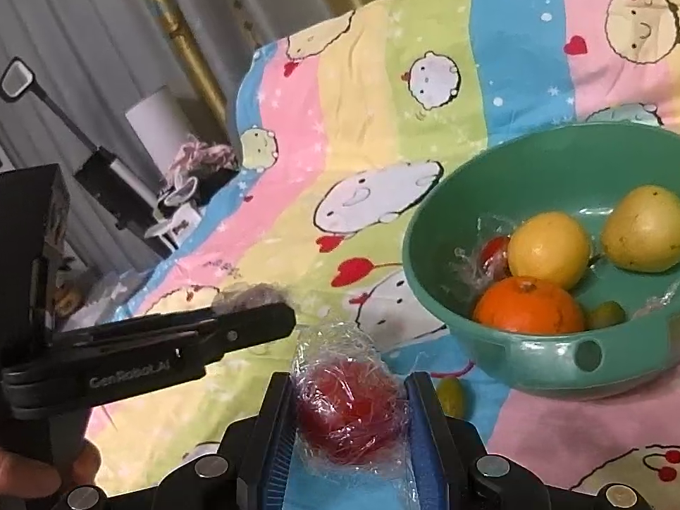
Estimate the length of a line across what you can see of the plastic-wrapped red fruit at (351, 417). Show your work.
Actual span ~ 2.9 cm
Opposite edges: (351, 358), (351, 465)
Span in the image = 465 - 358 = 107 px
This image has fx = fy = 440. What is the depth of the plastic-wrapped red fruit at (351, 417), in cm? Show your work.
Depth = focal length * actual span / span in the image = 440 * 2.9 / 107 = 11.9 cm
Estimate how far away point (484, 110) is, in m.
0.50
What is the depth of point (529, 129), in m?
0.48
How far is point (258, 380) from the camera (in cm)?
34.4
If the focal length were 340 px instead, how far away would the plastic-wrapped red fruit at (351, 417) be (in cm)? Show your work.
Depth = focal length * actual span / span in the image = 340 * 2.9 / 107 = 9.2 cm
